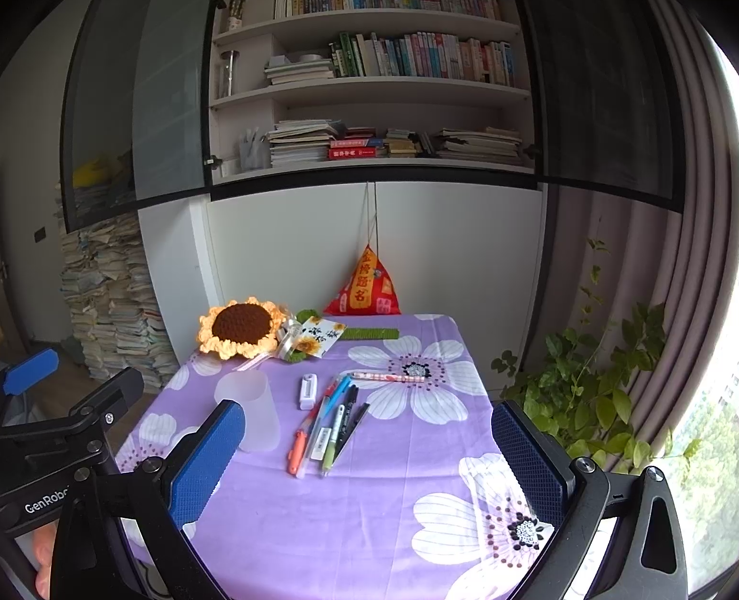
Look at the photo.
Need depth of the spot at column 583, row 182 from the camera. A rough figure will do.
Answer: It's roughly 55 cm from the lens.
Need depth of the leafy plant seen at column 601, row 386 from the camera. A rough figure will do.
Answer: It's roughly 49 cm from the lens.
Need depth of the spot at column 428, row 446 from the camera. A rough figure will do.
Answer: It's roughly 35 cm from the lens.
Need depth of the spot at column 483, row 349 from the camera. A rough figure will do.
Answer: It's roughly 99 cm from the lens.
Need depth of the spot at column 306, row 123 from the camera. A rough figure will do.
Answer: It's roughly 78 cm from the lens.
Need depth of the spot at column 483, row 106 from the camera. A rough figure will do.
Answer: It's roughly 90 cm from the lens.
